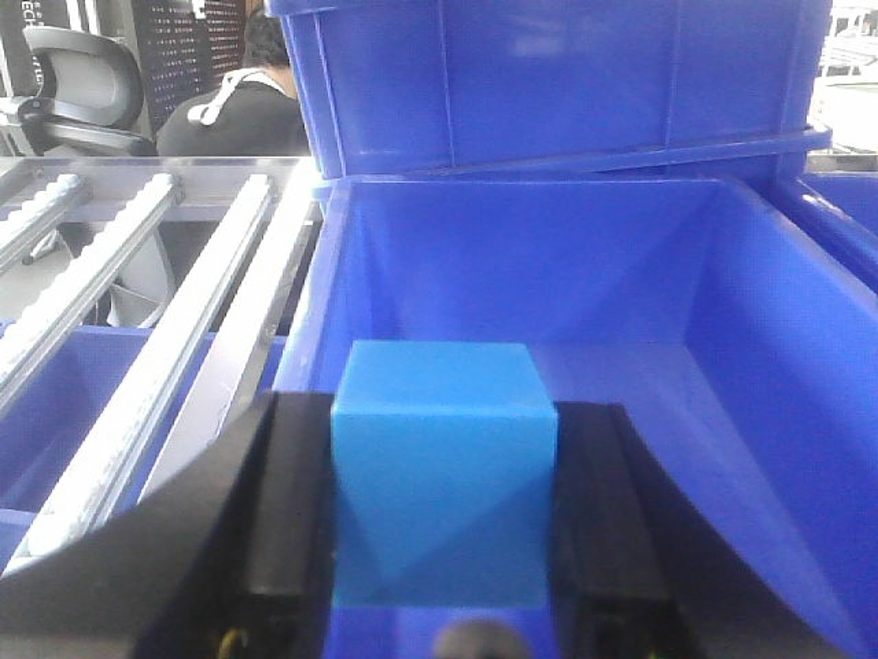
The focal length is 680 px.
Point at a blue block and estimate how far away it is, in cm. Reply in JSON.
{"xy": [446, 426], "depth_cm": 10.1}
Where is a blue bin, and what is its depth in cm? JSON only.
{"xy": [413, 85], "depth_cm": 56.9}
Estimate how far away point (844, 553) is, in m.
0.413
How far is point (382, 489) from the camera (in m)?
0.105
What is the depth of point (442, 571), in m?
0.110
